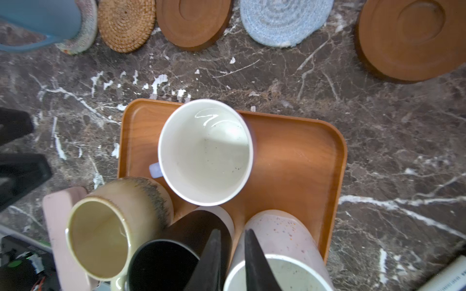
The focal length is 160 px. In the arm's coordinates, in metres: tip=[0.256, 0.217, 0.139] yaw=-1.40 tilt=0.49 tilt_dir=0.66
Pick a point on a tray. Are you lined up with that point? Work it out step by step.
Tray: pixel (295, 180)
Where the gripper would land: (253, 182)
Gap right in the picture ≈ 0.053 m
Gap up in the picture ≈ 0.005 m
Picture right, in the arm's axes = (cos(yaw), sin(yaw)) = (cos(-1.40), sin(-1.40)) = (0.170, -0.985)
Picture up, in the arm's axes = (-sin(yaw), cos(yaw)) = (0.985, 0.170)
Move = gap right · picture right + gap up · picture up = 0.053 · (0.170, -0.985) + 0.005 · (0.985, 0.170) = (0.014, -0.051) m
Goal = tip + move = (0.256, 0.217) + (0.014, -0.051) = (0.270, 0.166) m
Distance to move = √(0.014² + (-0.051)²) = 0.053 m
Lined up (within 0.02 m)? 0.053 ≥ 0.02, so no
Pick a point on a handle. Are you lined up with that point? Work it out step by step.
Handle: pixel (52, 38)
Where the gripper would land: (253, 182)
Gap right in the picture ≈ -0.304 m
Gap up in the picture ≈ 0.202 m
Picture right, in the arm's axes = (cos(yaw), sin(yaw)) = (cos(-1.40), sin(-1.40)) = (0.170, -0.985)
Picture up, in the arm's axes = (-sin(yaw), cos(yaw)) = (0.985, 0.170)
Move = gap right · picture right + gap up · picture up = -0.304 · (0.170, -0.985) + 0.202 · (0.985, 0.170) = (0.147, 0.334) m
Goal = tip + move = (0.256, 0.217) + (0.147, 0.334) = (0.403, 0.551) m
Distance to move = √(0.147² + 0.334²) = 0.365 m
Lined up (within 0.02 m)? 0.365 ≥ 0.02, so no
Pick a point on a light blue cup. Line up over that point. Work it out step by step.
Light blue cup: pixel (49, 17)
Where the gripper would land: (253, 182)
Gap right in the picture ≈ -0.281 m
Gap up in the picture ≈ 0.217 m
Picture right, in the arm's axes = (cos(yaw), sin(yaw)) = (cos(-1.40), sin(-1.40)) = (0.170, -0.985)
Picture up, in the arm's axes = (-sin(yaw), cos(yaw)) = (0.985, 0.170)
Move = gap right · picture right + gap up · picture up = -0.281 · (0.170, -0.985) + 0.217 · (0.985, 0.170) = (0.166, 0.314) m
Goal = tip + move = (0.256, 0.217) + (0.166, 0.314) = (0.422, 0.531) m
Distance to move = √(0.166² + 0.314²) = 0.355 m
Lined up before moving (within 0.02 m)? 0.355 ≥ 0.02, so no
